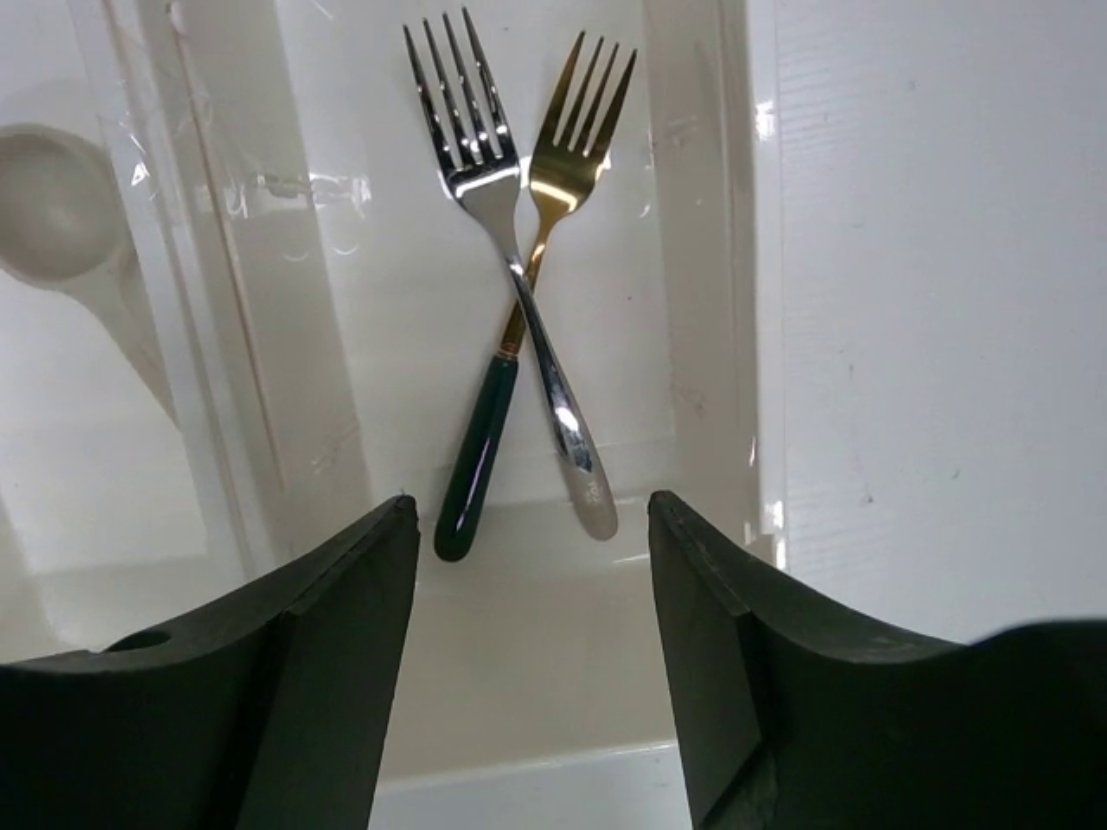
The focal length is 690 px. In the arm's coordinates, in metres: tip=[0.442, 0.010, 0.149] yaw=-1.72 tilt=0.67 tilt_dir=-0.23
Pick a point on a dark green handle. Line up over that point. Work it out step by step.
Dark green handle: at (467, 491)
Spot straight below the gripper: (524, 411)
Error right in the picture ≈ -0.023 m
Error up in the picture ≈ -0.030 m
Picture right, in the arm's axes = (cos(yaw), sin(yaw)) = (cos(-1.72), sin(-1.72)) = (-0.149, -0.989)
Picture up, in the arm's axes = (-sin(yaw), cos(yaw)) = (0.989, -0.149)
Move = error right · picture right + error up · picture up = -0.023 · (-0.149, -0.989) + (-0.030) · (0.989, -0.149) = (-0.026, 0.027) m
Goal = tip + move = (0.442, 0.010) + (-0.026, 0.027) = (0.416, 0.037) m
Distance to move = √((-0.026)² + 0.027²) = 0.037 m
Lined up already (within 0.02 m)? 0.037 ≥ 0.02, so no
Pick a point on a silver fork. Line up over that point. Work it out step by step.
Silver fork: at (481, 182)
Spot straight below the gripper: (524, 411)
Error right in the picture ≈ -0.013 m
Error up in the picture ≈ 0.082 m
Picture right, in the arm's axes = (cos(yaw), sin(yaw)) = (cos(-1.72), sin(-1.72)) = (-0.149, -0.989)
Picture up, in the arm's axes = (-sin(yaw), cos(yaw)) = (0.989, -0.149)
Move = error right · picture right + error up · picture up = -0.013 · (-0.149, -0.989) + 0.082 · (0.989, -0.149) = (0.083, 0.001) m
Goal = tip + move = (0.442, 0.010) + (0.083, 0.001) = (0.525, 0.011) m
Distance to move = √(0.083² + 0.001²) = 0.083 m
Lined up already (within 0.02 m)? 0.083 ≥ 0.02, so no
